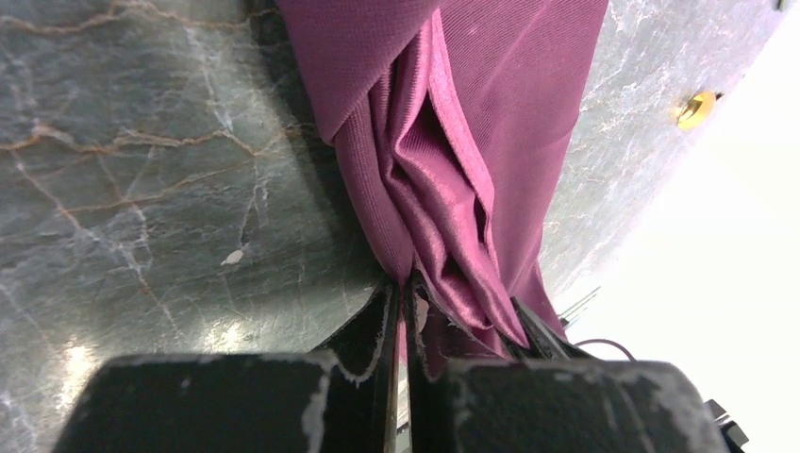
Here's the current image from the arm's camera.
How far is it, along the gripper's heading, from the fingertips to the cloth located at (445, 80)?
13 millimetres
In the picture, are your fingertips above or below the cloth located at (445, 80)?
Below
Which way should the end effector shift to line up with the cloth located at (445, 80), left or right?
Right
